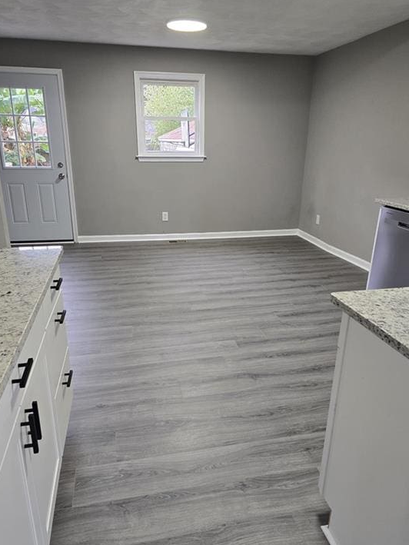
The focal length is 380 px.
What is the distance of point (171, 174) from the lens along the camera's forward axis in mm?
5097

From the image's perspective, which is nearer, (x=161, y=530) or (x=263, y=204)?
(x=161, y=530)

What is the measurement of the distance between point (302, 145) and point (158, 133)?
2.03 metres

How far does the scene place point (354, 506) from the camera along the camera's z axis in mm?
1192

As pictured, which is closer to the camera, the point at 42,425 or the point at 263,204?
the point at 42,425

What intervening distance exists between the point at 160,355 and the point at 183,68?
3804mm

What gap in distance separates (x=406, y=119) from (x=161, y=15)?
8.01 feet

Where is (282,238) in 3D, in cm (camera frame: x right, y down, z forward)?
(114, -49, 552)

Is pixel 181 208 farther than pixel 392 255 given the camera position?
Yes

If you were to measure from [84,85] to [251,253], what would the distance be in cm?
287

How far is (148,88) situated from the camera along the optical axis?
190 inches

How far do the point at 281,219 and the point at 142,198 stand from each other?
2074 millimetres

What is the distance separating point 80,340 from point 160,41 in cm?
350

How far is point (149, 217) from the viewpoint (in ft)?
17.1

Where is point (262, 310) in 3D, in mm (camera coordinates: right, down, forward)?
(492, 321, 3199)

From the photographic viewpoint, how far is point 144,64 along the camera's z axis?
4607mm

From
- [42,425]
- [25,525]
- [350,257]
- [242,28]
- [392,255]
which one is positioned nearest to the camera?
[25,525]

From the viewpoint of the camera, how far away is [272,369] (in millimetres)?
2378

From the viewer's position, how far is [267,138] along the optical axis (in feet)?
17.2

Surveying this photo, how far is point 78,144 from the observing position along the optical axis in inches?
187

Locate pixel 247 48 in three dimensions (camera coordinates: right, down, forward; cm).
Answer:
(51, -271, 461)

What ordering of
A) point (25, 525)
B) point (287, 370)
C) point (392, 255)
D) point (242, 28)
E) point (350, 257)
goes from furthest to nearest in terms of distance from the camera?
point (350, 257), point (242, 28), point (392, 255), point (287, 370), point (25, 525)

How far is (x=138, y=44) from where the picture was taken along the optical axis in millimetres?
4393
